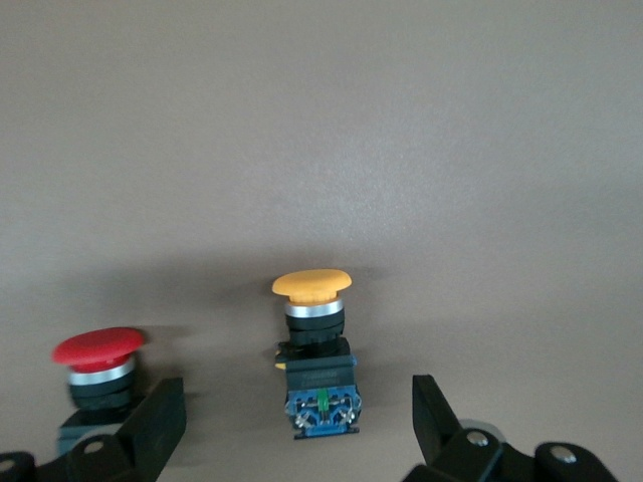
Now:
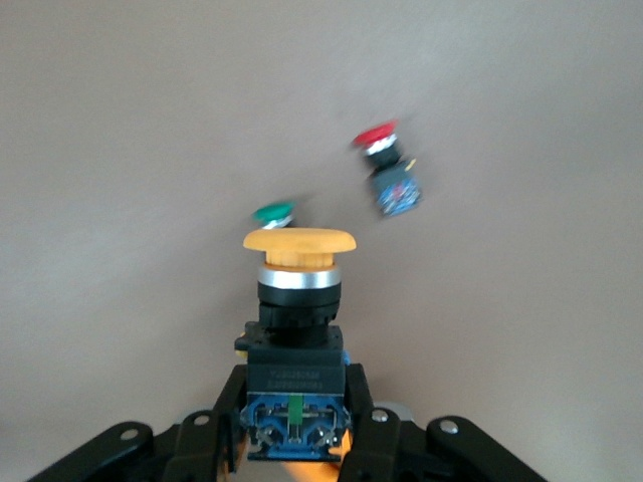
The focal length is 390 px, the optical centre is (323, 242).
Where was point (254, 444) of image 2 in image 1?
on the gripper
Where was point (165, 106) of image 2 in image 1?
out of view
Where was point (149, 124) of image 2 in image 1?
out of view
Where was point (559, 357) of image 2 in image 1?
out of view
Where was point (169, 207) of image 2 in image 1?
out of view
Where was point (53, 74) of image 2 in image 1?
out of view
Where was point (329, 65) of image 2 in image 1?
[75, 212]
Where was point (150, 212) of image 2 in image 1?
out of view
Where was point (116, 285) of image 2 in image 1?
out of view
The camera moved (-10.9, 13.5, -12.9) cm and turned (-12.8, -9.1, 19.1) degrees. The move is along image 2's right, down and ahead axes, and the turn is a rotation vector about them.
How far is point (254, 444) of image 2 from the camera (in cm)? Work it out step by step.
In image 1: it moves with the camera, so can't triangulate
Depth ~ 13.5 cm
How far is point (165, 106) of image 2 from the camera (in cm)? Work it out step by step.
In image 1: out of view, so can't triangulate
Depth ~ 36.4 cm
